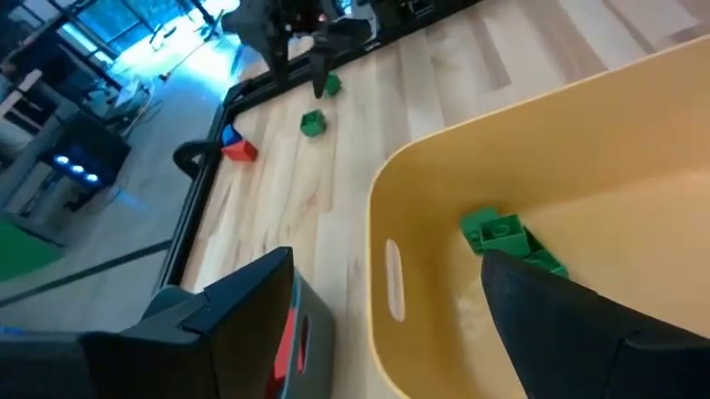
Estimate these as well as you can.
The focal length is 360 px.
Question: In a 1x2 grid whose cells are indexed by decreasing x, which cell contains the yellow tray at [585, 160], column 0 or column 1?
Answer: column 0

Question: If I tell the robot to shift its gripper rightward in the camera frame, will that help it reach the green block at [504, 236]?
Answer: yes

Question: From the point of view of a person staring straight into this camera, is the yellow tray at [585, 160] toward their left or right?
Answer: left

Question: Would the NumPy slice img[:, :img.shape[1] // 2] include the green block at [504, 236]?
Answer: no

